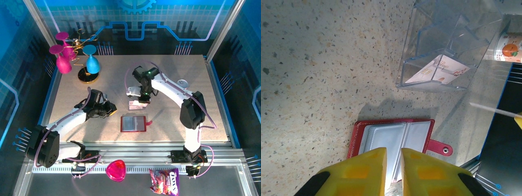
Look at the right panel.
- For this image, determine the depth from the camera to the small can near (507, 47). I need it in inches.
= 15.3
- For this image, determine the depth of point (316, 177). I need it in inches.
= 2.3
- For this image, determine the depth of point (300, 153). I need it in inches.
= 5.3
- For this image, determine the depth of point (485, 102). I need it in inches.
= 19.3
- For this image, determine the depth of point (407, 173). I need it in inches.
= 2.5
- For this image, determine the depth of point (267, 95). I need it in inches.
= 4.3
